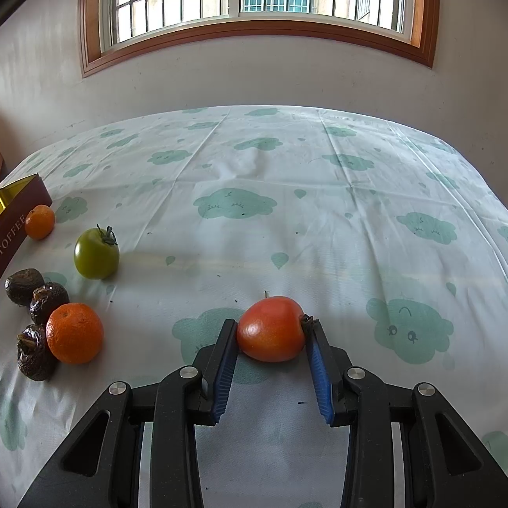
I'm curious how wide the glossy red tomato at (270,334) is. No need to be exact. ~3 cm.
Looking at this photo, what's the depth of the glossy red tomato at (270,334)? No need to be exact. ~10 cm.
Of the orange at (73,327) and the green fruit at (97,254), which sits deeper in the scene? The green fruit.
